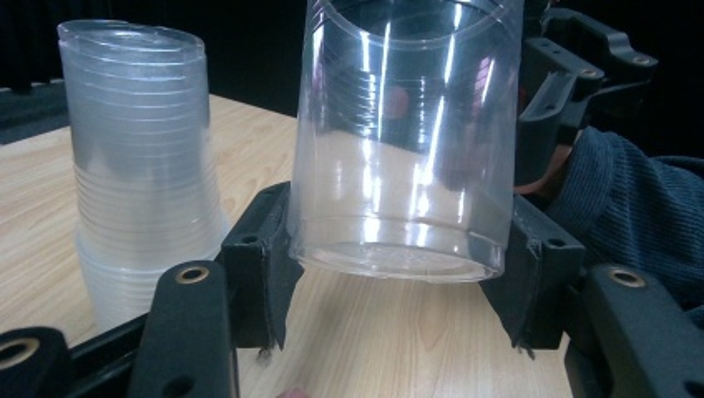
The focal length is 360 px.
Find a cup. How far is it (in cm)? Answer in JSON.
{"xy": [402, 186], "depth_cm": 7.5}
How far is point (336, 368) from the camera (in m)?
0.237
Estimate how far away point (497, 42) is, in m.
0.077
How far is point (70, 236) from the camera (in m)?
0.292
